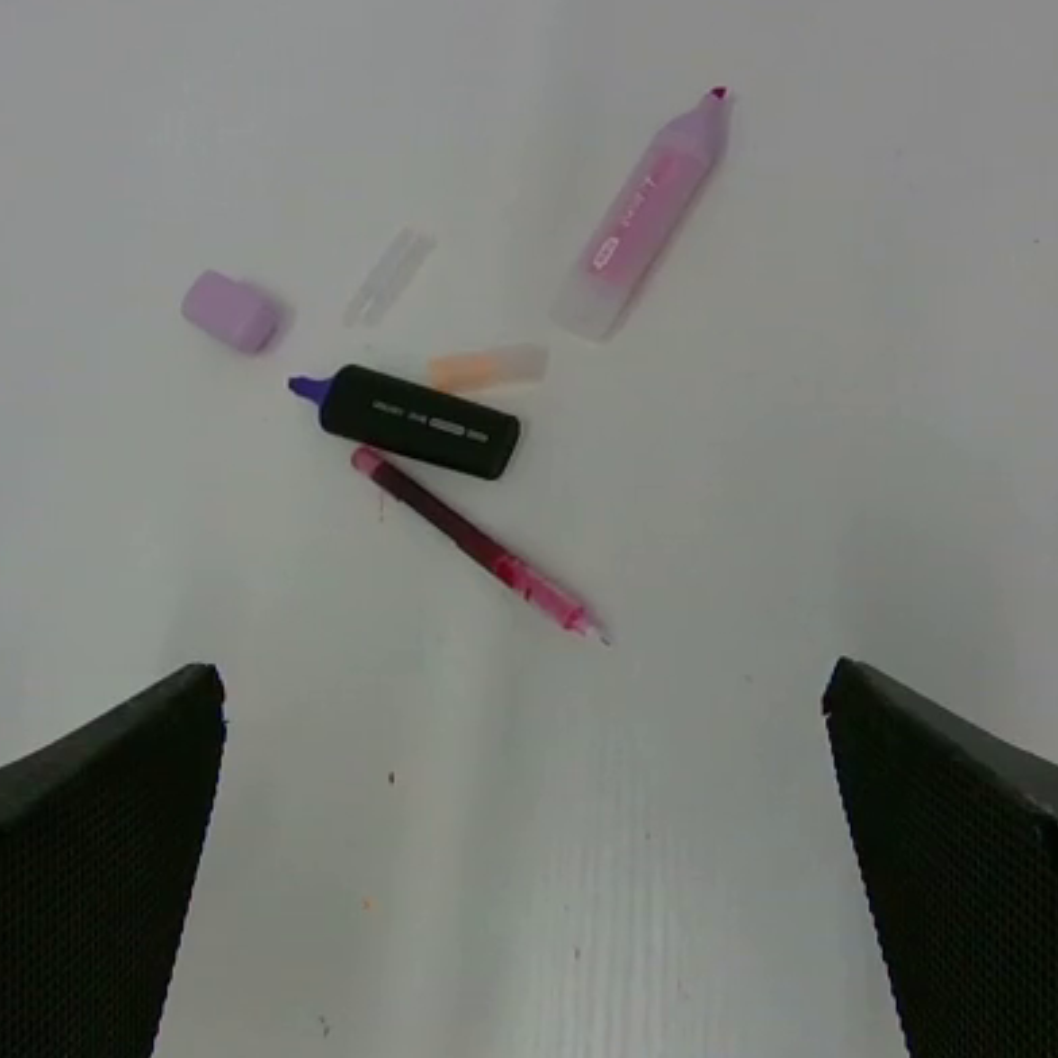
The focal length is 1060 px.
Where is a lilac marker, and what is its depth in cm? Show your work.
Location: (651, 206)
Endpoints: (574, 328), (724, 88)
Span in pixels = sqrt((724 - 574)^2 + (328 - 88)^2) = 283 px
Real span ≈ 10.4 cm
Depth = focal length * real span / span in pixels = 1060 * 10.4 / 283 = 39.0 cm
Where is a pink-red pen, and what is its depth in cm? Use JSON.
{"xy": [495, 557], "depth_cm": 34.7}
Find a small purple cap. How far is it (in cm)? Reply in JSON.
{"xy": [236, 314], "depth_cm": 42.0}
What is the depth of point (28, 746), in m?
0.408
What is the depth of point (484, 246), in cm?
40.2
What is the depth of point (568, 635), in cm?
33.6
